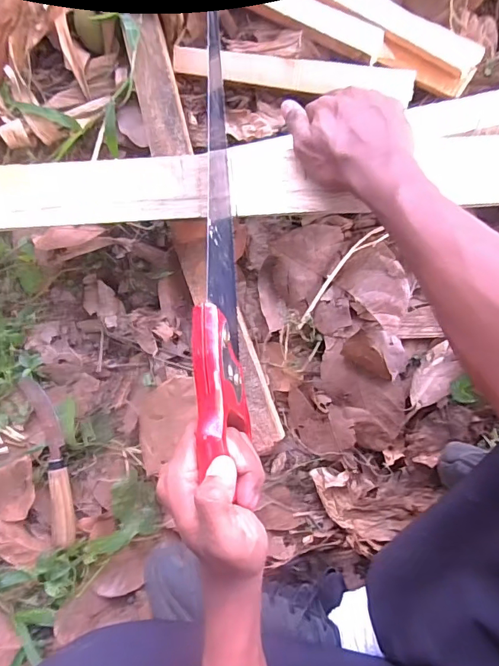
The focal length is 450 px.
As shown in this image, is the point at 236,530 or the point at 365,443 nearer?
the point at 236,530

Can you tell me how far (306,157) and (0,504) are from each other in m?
0.494

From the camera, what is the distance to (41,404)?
1.642 ft

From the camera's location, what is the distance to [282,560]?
466 mm

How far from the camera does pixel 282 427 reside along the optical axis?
47.5 centimetres

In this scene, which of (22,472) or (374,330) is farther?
(22,472)

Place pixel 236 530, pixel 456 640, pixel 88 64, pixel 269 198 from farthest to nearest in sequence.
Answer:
1. pixel 88 64
2. pixel 269 198
3. pixel 456 640
4. pixel 236 530

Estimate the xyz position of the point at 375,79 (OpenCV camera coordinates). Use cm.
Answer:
(12.1, -24.4, 43.7)

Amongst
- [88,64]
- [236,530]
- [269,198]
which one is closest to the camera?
[236,530]

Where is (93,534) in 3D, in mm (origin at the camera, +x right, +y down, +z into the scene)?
(-169, 219, 492)

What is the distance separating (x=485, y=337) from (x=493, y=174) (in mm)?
220

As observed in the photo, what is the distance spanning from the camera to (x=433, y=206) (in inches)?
12.13

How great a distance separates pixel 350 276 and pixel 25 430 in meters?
0.393

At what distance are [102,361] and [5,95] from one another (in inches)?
12.00

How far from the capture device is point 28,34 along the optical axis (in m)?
0.458

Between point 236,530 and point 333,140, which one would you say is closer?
point 236,530

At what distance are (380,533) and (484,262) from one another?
0.299 meters

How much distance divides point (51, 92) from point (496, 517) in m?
0.592

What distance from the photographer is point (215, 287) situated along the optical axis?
32.7cm

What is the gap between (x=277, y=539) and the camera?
472 millimetres

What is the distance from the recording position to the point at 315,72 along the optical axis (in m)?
0.448

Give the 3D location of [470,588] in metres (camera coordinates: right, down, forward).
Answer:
(0.159, 0.184, 0.322)

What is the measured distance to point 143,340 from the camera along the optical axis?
0.477 metres
